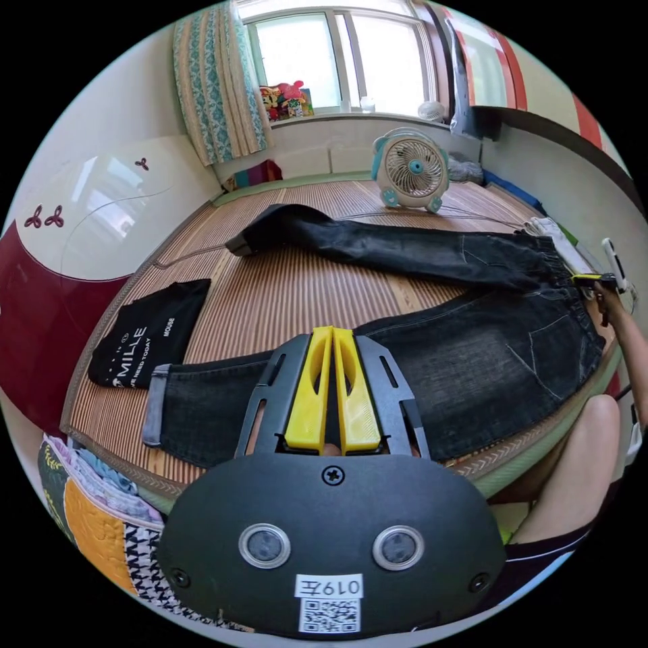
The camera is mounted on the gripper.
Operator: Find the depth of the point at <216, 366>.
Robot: In camera coordinates, the point at <216, 366> has a depth of 32.7 cm.
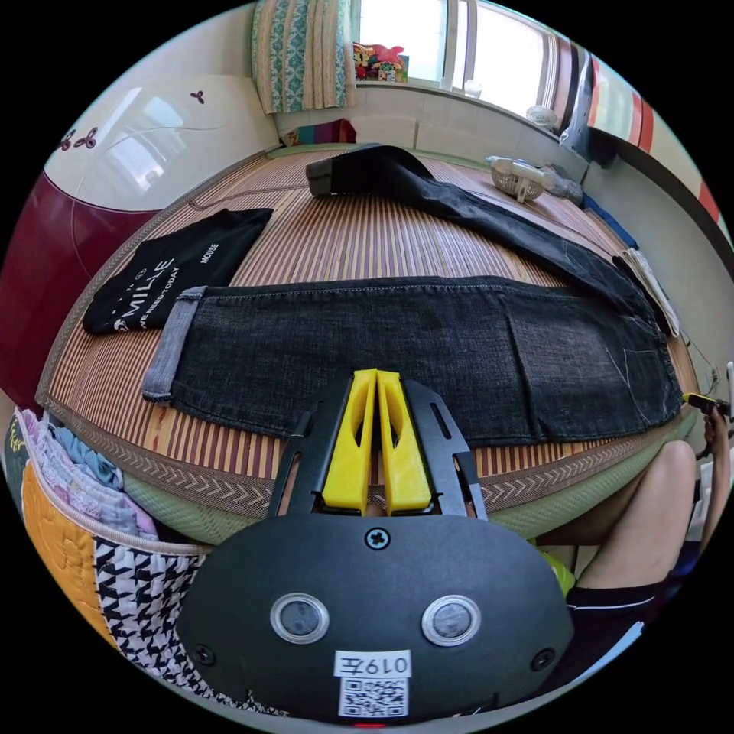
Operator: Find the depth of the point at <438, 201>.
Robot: In camera coordinates, the point at <438, 201> has a depth of 35.7 cm.
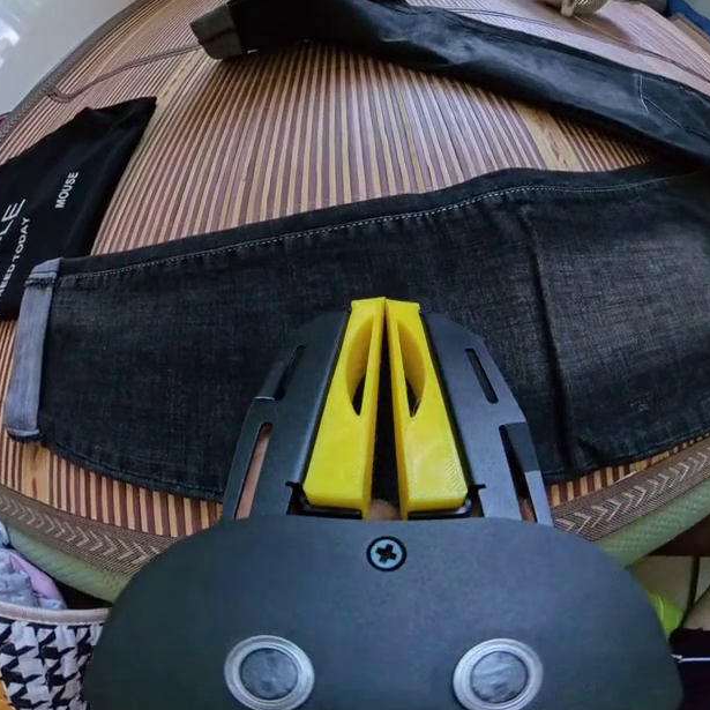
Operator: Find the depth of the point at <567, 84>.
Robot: In camera coordinates, the point at <567, 84> has a depth of 27.3 cm.
